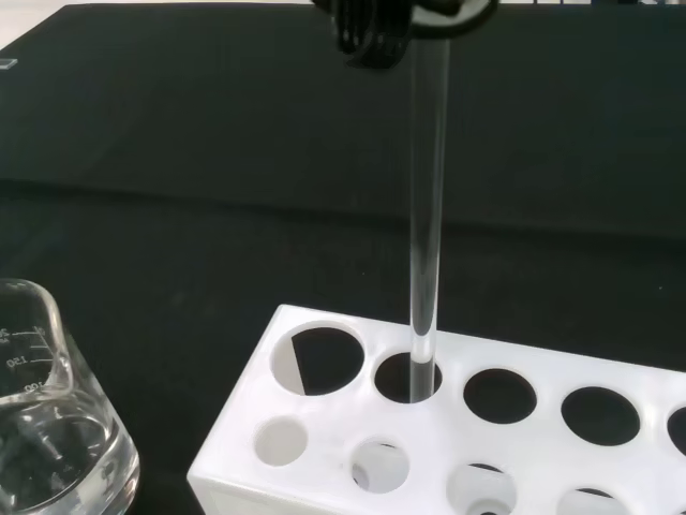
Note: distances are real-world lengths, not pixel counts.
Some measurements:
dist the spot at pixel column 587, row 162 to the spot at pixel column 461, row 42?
20.6 cm

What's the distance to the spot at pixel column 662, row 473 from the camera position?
17.6 cm

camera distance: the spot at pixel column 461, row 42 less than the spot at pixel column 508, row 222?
No

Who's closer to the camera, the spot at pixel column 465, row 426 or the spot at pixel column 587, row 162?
The spot at pixel column 465, row 426

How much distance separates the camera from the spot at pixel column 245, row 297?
36.7 cm

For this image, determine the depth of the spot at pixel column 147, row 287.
38.3 cm

